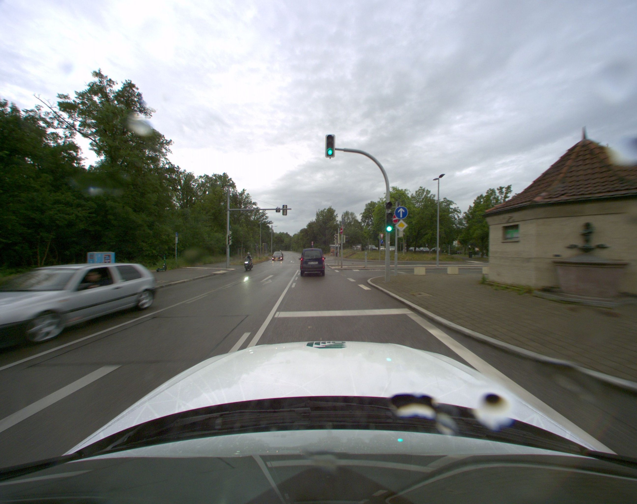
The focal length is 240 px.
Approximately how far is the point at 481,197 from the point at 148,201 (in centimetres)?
4202

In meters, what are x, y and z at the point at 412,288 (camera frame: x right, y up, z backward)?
(3.26, -1.37, -8.73)

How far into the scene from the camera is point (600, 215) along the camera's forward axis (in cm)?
616

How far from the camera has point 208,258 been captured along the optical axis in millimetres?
29886

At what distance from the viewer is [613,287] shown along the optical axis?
5.76 m

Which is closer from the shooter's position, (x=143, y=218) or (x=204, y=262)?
(x=143, y=218)

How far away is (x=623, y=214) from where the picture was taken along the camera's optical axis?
19.4ft

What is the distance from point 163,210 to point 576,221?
3345 centimetres

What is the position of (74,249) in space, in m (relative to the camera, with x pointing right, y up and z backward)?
(-19.79, 0.09, -18.99)

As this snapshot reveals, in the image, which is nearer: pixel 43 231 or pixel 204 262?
pixel 43 231

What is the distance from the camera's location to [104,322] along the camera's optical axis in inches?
217

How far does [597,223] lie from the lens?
6.20 meters

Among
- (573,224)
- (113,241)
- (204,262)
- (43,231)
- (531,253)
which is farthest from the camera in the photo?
(204,262)

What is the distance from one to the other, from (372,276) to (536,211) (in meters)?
8.82

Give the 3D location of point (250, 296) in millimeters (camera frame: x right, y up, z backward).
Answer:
(-2552, -1600, -8364)

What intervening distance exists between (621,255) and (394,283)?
6.30m

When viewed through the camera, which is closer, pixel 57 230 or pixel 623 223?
pixel 623 223

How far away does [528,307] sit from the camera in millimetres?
5412

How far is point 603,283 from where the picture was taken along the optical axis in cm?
575

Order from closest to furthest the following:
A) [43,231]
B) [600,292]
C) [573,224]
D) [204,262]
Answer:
[600,292]
[573,224]
[43,231]
[204,262]

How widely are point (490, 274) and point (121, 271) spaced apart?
12009 mm

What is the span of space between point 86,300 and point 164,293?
8.57 feet

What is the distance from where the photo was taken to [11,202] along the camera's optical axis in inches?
595
